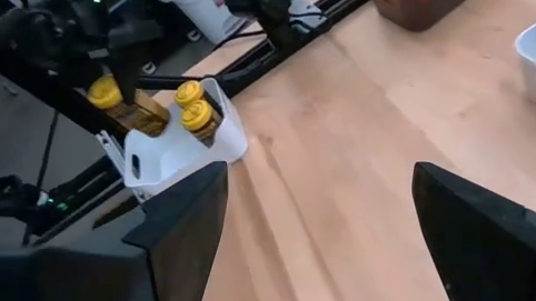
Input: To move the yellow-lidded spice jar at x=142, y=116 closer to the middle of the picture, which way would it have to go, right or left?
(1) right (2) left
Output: (1) right
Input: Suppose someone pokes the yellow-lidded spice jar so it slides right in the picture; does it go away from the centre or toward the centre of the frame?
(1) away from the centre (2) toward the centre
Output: (2) toward the centre
